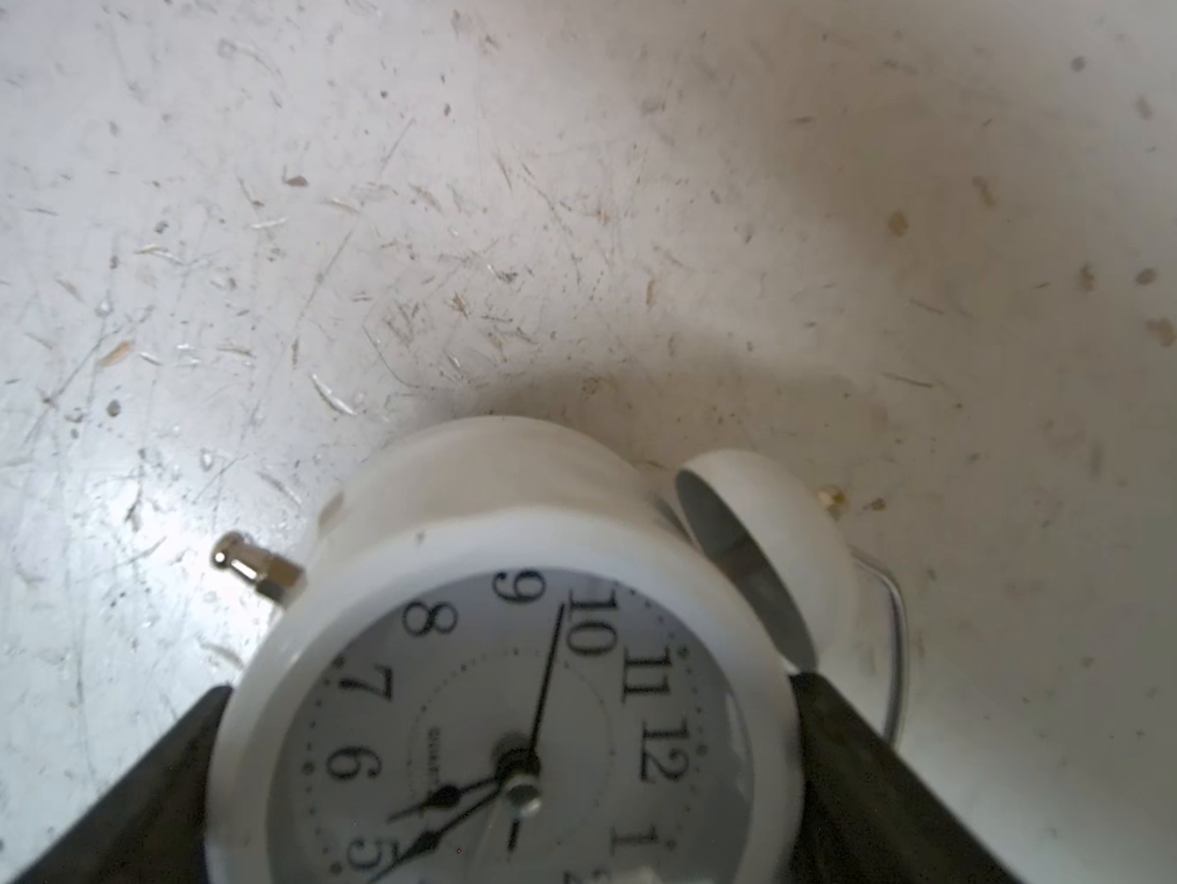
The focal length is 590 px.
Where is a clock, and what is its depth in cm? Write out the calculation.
Location: (505, 743)
Endpoints: (244, 671), (791, 671)
Apparent size = 791 - 244 = 547 px
True size ≈ 7.2 cm
Distance = focal length · true size / apparent size = 590 · 7.2 / 547 = 7.8 cm
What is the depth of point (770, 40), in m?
0.152
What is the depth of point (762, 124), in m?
0.152
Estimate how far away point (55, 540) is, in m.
0.141
